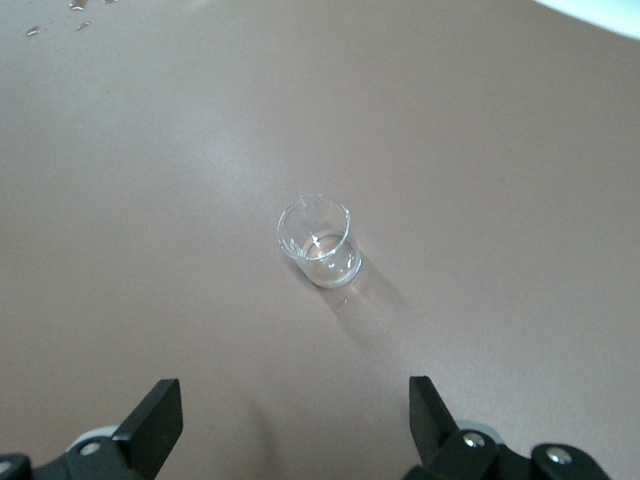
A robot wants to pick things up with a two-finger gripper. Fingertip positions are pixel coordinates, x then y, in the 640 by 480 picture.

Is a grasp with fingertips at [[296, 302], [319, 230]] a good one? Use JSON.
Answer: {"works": true}

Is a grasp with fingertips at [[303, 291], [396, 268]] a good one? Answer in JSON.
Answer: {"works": false, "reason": "slips"}

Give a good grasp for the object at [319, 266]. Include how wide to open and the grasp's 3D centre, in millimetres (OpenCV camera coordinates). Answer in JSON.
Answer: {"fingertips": [[278, 270], [366, 245]], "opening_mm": 69, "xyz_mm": [0, 12, 288]}

